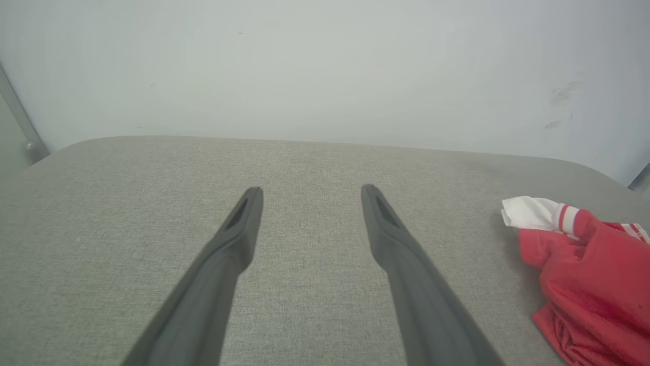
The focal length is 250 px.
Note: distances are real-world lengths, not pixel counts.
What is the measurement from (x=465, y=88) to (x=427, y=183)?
0.394 meters

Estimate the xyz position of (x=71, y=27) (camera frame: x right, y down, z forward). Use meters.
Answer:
(-0.532, -0.313, 0.486)

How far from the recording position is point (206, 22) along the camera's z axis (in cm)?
50.4

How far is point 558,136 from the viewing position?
2.341ft

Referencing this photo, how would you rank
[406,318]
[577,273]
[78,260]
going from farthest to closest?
[78,260] > [577,273] > [406,318]

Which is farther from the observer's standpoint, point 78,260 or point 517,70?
point 517,70

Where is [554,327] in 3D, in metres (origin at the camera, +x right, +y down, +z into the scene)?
(0.198, 0.130, 0.197)

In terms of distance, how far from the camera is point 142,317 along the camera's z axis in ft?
0.612

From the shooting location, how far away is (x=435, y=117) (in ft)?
2.150

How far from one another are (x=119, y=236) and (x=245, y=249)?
250 millimetres

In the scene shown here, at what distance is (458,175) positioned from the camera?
407mm

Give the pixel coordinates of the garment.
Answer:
(593, 285)

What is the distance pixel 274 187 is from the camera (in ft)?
1.082

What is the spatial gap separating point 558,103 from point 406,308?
0.899 metres

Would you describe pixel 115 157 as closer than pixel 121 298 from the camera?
No

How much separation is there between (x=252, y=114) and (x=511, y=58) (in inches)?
25.71

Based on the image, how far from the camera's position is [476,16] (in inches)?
20.89

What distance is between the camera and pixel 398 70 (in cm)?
58.3
